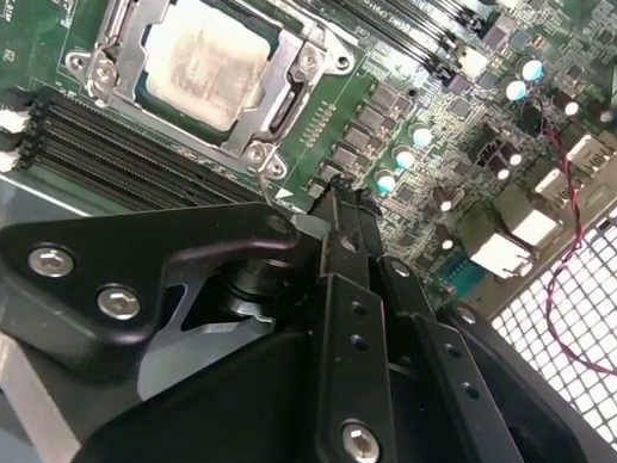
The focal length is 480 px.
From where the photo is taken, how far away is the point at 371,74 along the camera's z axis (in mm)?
195

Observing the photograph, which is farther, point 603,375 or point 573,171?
point 573,171

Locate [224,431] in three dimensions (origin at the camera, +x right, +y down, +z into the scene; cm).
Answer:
(-1.1, 2.7, 6.3)

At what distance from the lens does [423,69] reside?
19.4cm

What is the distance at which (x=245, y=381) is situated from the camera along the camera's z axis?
0.073m

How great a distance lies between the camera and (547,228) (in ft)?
0.661

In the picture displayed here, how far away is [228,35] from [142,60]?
0.119ft

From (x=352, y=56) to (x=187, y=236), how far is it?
0.130m

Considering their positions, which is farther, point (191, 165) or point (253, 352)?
point (191, 165)

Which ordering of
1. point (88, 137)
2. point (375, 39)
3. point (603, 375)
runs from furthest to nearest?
point (88, 137) → point (375, 39) → point (603, 375)

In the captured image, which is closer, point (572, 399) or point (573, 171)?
point (572, 399)

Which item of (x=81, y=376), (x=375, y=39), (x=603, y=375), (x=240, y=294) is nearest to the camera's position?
(x=81, y=376)

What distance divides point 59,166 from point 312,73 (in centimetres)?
12.3

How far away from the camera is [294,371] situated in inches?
3.11

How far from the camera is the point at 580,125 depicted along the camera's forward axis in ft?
0.643

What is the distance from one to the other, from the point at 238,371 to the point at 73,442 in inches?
0.95

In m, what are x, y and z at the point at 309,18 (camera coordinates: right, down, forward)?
(0.000, -0.082, 0.183)

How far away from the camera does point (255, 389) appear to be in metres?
0.072

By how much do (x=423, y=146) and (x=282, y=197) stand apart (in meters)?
0.069

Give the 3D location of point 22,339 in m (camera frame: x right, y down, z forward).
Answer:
(-0.041, 0.016, 0.068)

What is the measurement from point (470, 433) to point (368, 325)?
2.5cm

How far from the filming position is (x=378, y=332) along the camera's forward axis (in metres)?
0.087

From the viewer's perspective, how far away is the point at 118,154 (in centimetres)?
21.4
